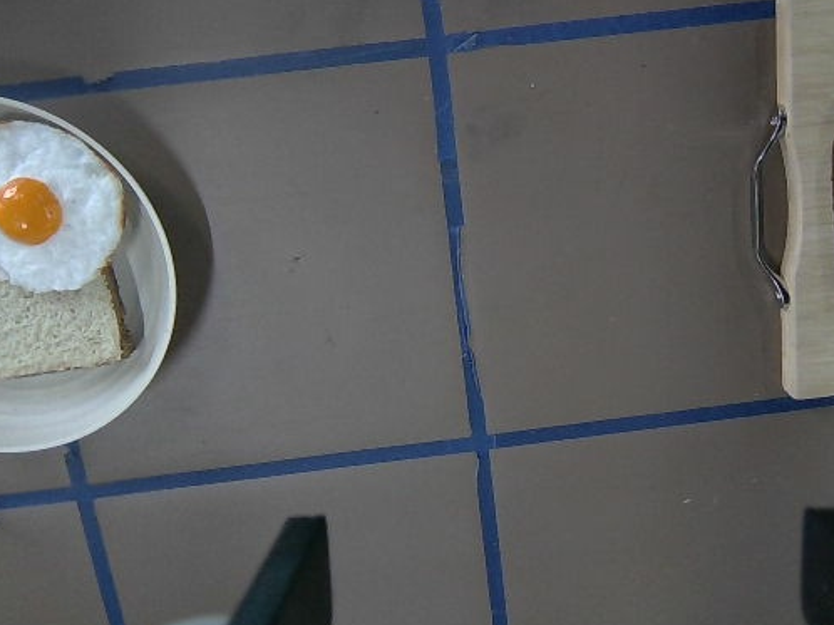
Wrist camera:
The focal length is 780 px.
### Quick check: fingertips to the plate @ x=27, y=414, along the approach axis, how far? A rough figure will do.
281 mm

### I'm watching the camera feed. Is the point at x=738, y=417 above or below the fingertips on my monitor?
above

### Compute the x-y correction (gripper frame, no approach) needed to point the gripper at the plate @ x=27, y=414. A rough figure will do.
left by 287 mm, down by 70 mm

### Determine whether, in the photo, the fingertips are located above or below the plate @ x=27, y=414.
below

